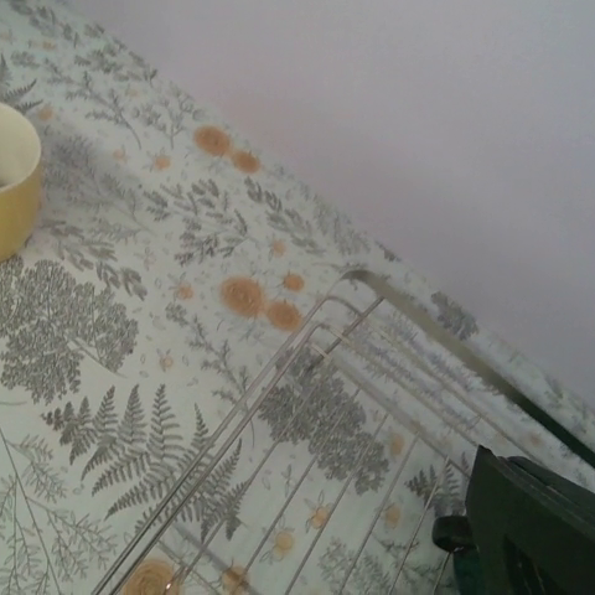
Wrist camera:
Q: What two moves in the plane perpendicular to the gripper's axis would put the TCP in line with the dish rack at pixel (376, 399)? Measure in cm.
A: The in-plane displacement from the gripper axis to the dish rack at pixel (376, 399) amounts to 11.8 centimeters right and 20.0 centimeters down.
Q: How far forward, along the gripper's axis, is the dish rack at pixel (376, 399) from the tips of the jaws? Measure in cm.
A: Around 30.9 centimeters to go.
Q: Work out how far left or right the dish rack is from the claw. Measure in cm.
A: 11.8 centimeters right to line up with the dish rack.
